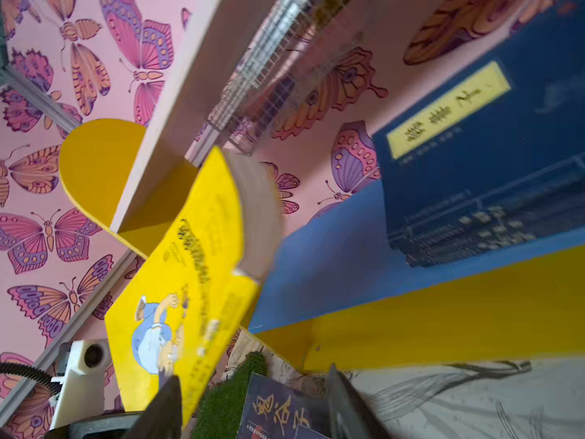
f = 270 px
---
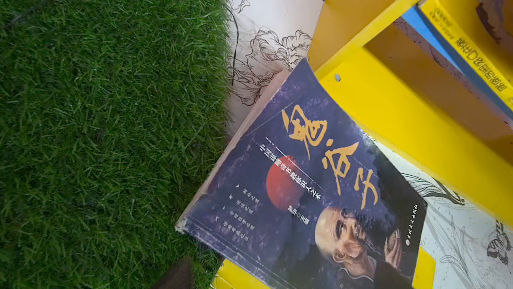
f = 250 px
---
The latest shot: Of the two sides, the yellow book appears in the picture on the right.
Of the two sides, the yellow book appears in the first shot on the left.
